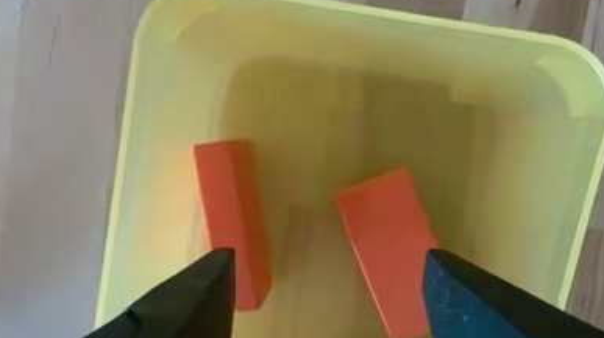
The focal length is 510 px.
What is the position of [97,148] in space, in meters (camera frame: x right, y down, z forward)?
(-0.086, -0.008, 0.210)

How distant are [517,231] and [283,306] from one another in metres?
0.097

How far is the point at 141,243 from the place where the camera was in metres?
0.209

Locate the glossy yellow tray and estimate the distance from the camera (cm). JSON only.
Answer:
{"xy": [141, 105], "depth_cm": 14.0}

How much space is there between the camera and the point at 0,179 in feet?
0.704

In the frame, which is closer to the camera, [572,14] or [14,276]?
[572,14]

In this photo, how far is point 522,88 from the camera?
0.622 ft

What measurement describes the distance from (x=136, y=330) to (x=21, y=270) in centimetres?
18.2

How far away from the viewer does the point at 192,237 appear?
20.8cm

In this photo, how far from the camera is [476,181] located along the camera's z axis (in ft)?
0.643

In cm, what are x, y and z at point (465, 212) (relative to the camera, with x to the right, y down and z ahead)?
(6.4, 1.7, 19.7)

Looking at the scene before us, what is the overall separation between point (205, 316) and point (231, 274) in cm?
1.8

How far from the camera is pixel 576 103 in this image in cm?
14.3

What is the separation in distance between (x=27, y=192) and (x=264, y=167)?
104mm

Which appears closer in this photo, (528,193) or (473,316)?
(473,316)

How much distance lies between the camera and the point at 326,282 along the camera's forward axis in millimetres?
204

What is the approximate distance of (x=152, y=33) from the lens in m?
0.140

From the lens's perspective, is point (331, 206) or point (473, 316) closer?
point (473, 316)
